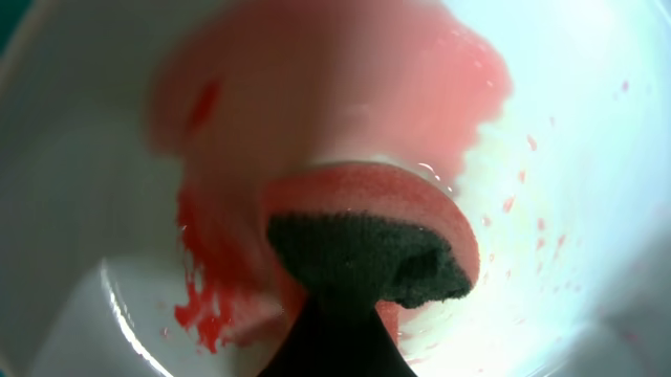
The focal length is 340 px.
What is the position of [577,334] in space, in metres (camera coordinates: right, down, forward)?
(0.092, 0.056, 0.129)

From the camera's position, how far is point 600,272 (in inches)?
4.59

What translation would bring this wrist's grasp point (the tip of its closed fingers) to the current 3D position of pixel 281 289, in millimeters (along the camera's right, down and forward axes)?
(-15, -5, 3)

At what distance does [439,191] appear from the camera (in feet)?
0.320

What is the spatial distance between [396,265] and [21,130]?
0.302 feet

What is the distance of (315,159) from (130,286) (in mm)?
63

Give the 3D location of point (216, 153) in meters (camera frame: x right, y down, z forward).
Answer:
(-0.029, -0.009, 0.083)

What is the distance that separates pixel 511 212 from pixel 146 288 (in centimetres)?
10.9

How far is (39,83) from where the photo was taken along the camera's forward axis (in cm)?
7.0

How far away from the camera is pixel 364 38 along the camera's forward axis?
0.254 ft

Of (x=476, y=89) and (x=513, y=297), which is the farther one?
(x=513, y=297)

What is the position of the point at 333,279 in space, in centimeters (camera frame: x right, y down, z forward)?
(-0.1, 2.4, 8.9)

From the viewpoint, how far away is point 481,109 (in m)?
0.088

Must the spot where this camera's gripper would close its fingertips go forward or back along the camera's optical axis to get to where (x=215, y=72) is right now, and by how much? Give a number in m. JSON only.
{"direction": "back", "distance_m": 0.019}

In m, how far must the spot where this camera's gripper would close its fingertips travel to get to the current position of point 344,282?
0.012

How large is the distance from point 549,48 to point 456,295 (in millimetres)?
77

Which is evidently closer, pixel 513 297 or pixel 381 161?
pixel 381 161

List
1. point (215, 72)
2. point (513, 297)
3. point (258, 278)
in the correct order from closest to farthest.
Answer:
point (215, 72)
point (258, 278)
point (513, 297)

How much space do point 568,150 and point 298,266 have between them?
8.3cm

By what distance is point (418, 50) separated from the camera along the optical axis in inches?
3.17

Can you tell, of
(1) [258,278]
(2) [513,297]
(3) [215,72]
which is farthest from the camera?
(2) [513,297]

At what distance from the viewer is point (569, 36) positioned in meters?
0.083

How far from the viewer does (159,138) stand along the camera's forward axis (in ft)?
0.264

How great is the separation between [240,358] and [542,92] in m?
0.119

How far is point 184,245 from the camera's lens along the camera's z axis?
3.64 inches

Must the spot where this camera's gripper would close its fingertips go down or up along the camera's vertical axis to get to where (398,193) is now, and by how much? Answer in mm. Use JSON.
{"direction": "up", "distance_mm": 33}

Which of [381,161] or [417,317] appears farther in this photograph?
[417,317]
